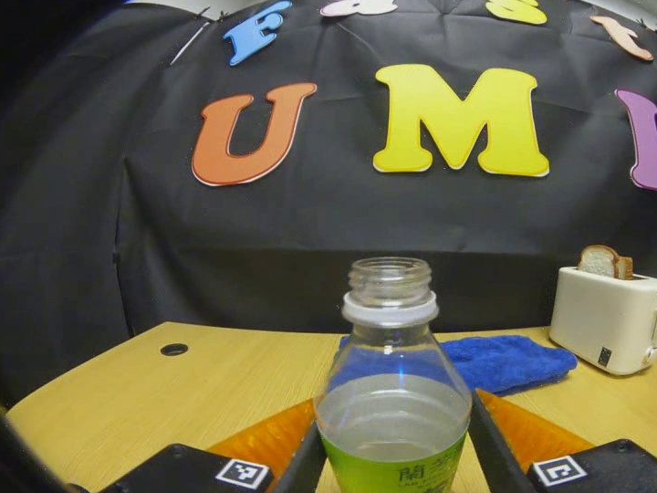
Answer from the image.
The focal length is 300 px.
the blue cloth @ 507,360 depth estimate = 29 cm
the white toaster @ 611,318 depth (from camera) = 24 cm
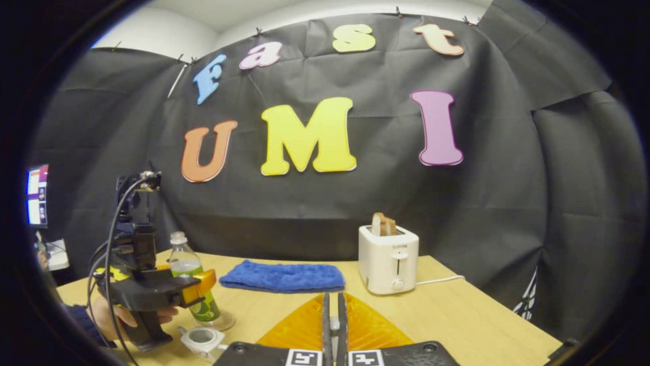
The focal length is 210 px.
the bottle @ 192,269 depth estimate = 27 cm
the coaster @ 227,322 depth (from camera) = 31 cm
